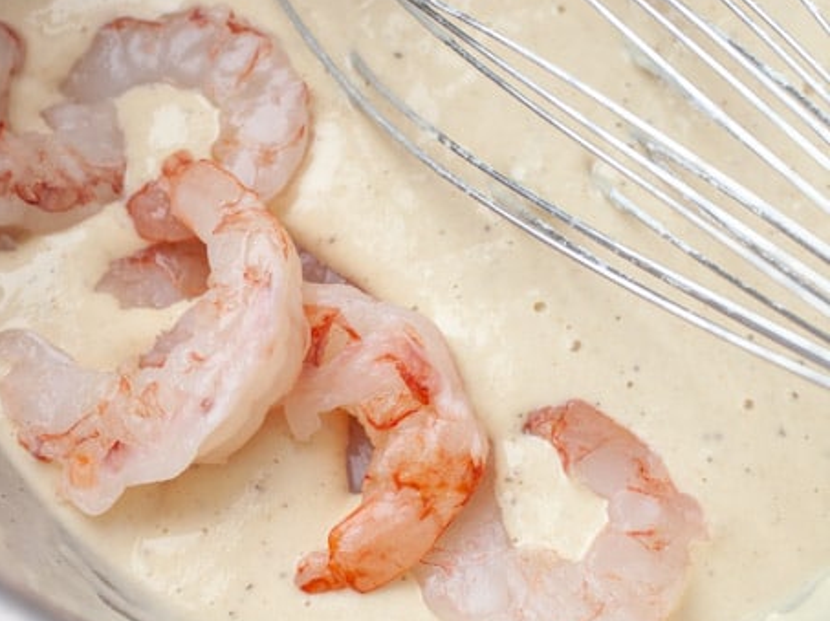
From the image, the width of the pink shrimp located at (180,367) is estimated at 37 millimetres.
